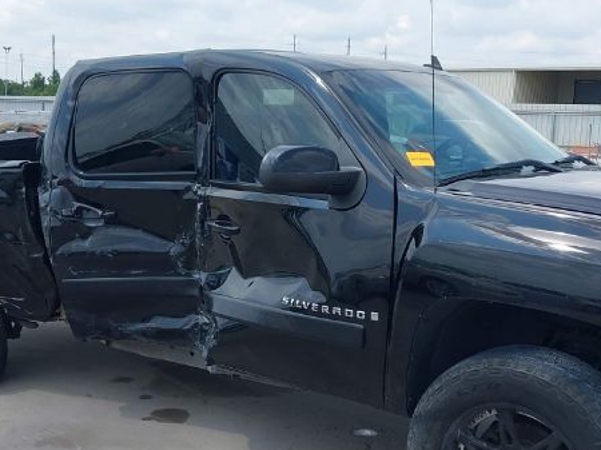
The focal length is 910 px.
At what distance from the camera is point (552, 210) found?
3203mm

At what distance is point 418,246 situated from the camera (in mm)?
3407

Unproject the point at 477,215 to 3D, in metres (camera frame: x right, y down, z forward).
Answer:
(0.65, -0.03, 3.31)

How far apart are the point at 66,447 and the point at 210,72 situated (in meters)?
2.01

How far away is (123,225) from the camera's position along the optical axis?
4.54 m

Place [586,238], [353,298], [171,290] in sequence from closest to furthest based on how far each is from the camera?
[586,238] → [353,298] → [171,290]

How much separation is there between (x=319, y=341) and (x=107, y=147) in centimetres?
166

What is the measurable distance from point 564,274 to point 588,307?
0.44ft

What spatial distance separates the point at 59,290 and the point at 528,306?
275 cm

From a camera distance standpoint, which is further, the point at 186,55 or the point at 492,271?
the point at 186,55

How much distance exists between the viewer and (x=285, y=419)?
496 centimetres

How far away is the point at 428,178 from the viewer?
3.60m

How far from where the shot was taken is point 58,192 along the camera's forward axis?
187 inches

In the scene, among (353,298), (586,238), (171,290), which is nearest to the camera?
(586,238)

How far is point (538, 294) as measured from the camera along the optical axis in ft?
9.99

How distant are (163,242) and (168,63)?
2.88 ft

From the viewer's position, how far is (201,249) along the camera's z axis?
4264mm

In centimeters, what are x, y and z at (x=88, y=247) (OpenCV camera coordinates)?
(-108, 12, 464)

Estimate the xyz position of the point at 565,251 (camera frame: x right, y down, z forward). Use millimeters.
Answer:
(889, 90, 3020)

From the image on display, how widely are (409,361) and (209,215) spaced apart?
1252 millimetres

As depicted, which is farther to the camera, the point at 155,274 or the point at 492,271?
the point at 155,274

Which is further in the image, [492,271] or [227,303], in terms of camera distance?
[227,303]

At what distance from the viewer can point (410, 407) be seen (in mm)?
3607
